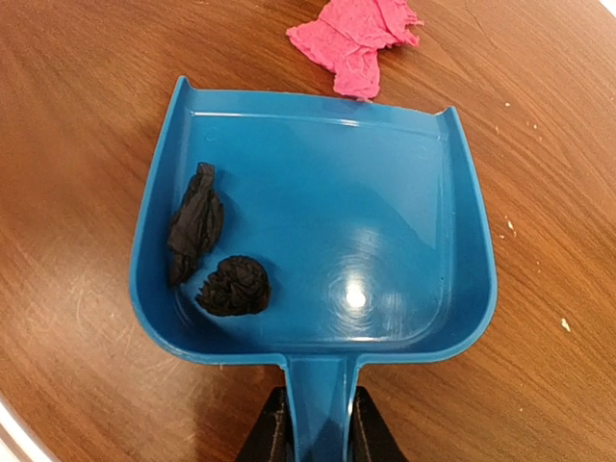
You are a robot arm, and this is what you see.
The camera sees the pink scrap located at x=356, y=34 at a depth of 137 millimetres.
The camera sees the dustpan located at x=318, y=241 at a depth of 116 millimetres.
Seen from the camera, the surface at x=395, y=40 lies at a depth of 143 millimetres.
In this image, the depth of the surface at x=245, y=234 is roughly 114 millimetres.
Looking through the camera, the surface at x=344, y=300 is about 111 millimetres away.
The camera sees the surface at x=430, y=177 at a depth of 129 millimetres.
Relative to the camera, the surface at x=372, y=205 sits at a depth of 122 millimetres.
